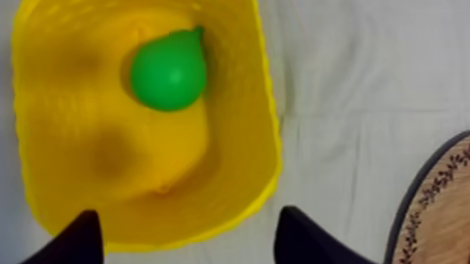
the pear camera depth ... 0.313 metres
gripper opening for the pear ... 0.067 metres
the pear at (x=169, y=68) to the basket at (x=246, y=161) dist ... 0.102 metres
